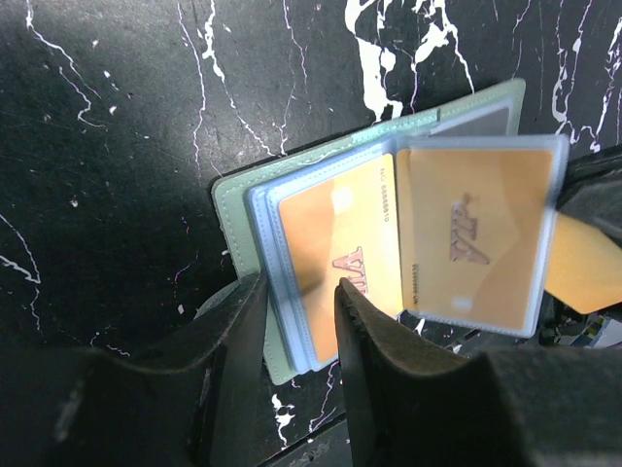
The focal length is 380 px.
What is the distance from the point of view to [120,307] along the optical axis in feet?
0.424

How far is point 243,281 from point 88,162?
0.063 metres

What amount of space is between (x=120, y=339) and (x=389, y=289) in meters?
0.116

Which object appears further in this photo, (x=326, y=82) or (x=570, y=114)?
(x=570, y=114)

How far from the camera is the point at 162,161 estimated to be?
11.8 centimetres

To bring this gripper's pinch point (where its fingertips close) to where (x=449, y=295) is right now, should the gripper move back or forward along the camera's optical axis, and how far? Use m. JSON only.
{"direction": "forward", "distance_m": 0.029}

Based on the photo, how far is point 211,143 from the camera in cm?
12.4

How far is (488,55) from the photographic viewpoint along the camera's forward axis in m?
0.174

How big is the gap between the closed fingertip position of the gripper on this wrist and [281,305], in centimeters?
1.2

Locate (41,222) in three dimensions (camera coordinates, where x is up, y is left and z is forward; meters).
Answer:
(0.004, 0.075, 0.107)

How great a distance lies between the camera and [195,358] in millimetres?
72

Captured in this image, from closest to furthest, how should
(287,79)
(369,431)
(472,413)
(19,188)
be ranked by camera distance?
(472,413) < (369,431) < (19,188) < (287,79)

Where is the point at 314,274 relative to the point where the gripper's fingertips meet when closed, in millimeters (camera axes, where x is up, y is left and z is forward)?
(3, -6, 5)

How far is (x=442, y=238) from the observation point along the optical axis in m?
0.165

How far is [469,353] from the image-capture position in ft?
0.930

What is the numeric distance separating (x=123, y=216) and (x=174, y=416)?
81mm

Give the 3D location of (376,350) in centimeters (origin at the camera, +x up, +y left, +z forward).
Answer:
(-2.3, -1.5, 7.8)

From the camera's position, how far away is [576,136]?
0.793 feet

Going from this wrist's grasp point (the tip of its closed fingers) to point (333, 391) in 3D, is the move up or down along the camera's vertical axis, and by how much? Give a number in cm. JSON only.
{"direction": "down", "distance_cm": 6.7}

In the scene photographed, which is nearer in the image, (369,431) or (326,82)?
(369,431)

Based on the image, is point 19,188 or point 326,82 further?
point 326,82

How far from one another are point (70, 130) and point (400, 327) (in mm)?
102

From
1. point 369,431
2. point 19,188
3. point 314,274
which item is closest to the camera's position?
point 369,431

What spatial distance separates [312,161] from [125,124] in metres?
0.065

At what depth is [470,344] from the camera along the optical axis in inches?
10.94

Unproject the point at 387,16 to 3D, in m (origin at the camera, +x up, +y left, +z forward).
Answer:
(0.081, -0.031, 0.139)

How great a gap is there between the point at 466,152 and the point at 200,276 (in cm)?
10.9
